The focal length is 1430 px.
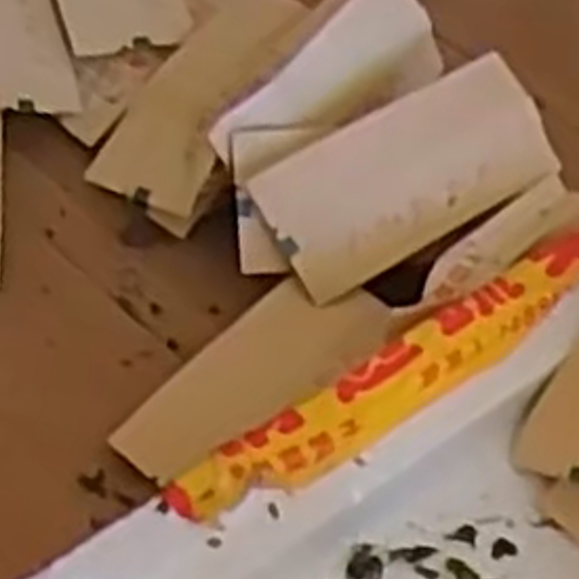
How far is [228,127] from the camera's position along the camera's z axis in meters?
0.527

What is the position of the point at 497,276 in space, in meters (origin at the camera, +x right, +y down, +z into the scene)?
(0.070, -0.004, 0.487)

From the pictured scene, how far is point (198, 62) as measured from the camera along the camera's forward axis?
571mm

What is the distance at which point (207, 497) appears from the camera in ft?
1.337

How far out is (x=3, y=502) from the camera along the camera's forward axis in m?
0.453

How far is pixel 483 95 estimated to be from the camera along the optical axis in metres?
0.541

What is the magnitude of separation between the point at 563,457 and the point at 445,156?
0.129 metres

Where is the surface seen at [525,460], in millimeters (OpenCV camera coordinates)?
(77, 56, 471)

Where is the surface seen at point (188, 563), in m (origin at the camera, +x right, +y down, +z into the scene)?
(-0.028, 0.077, 0.400)

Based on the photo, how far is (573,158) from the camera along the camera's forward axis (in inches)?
24.44

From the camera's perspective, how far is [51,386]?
19.23 inches

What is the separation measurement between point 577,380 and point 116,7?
9.90 inches

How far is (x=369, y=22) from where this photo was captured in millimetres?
559

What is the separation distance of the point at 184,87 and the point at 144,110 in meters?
0.018

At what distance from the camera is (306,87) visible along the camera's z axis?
0.543m

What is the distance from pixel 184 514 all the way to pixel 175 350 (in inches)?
4.63
